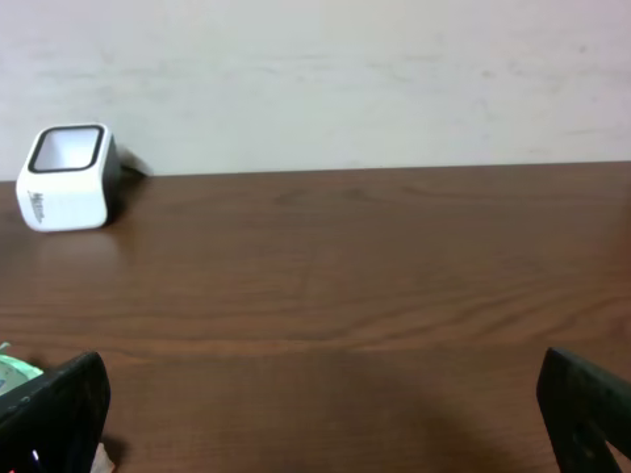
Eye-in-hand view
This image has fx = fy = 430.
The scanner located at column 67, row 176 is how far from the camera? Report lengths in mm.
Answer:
About 443 millimetres.
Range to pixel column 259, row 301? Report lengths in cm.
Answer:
About 36.5 centimetres.
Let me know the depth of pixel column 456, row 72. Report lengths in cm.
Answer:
About 53.3 centimetres.
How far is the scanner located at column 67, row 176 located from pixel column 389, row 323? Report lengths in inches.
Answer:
About 14.1 inches.
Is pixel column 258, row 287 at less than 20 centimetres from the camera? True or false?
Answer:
False.
